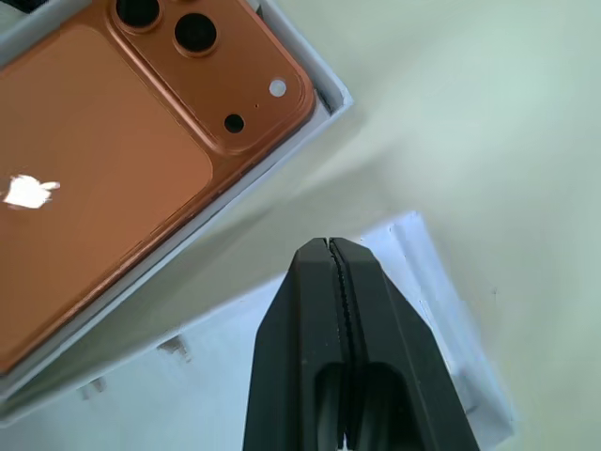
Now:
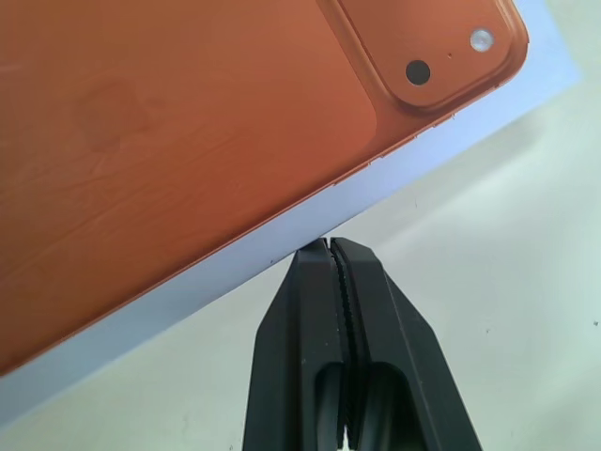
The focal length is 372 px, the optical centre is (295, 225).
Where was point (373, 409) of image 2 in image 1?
on the gripper
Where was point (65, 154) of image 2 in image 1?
out of view
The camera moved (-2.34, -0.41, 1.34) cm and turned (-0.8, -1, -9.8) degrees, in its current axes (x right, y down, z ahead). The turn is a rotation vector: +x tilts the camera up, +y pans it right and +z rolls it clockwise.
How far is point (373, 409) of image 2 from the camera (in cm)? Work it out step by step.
Same point in image 1: it moves with the camera, so can't triangulate
Estimated depth: about 6.2 cm
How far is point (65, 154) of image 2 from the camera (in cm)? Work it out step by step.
Same point in image 1: out of view, so can't triangulate
Estimated depth: about 9.2 cm
